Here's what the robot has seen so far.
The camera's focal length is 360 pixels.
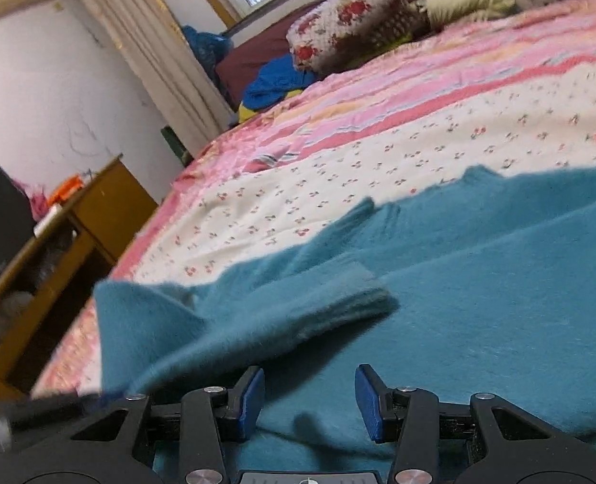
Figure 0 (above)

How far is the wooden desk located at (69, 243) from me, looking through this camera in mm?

About 1126 millimeters

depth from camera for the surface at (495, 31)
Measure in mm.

About 600 millimeters

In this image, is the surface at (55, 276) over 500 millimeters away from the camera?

Yes

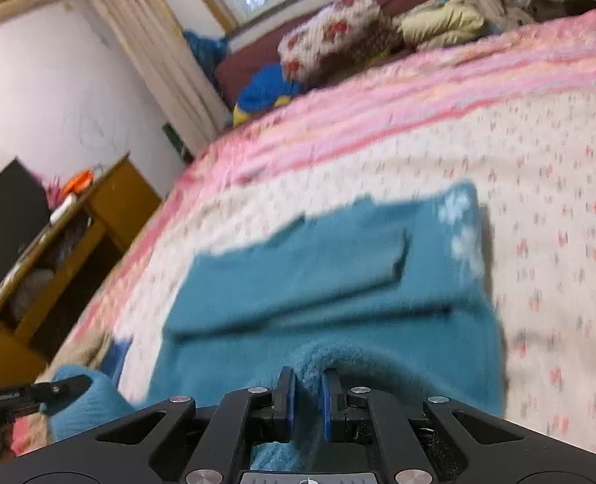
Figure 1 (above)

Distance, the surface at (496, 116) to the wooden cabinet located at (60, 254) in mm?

About 1524 millimeters

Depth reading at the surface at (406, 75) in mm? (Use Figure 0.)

About 629 millimeters

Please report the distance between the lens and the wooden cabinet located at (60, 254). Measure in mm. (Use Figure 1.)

About 1248 millimeters

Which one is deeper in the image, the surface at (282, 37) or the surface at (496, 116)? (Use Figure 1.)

The surface at (282, 37)

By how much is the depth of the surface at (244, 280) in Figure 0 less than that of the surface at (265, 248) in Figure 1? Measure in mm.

213 millimeters

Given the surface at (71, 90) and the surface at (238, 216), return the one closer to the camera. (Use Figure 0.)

The surface at (238, 216)

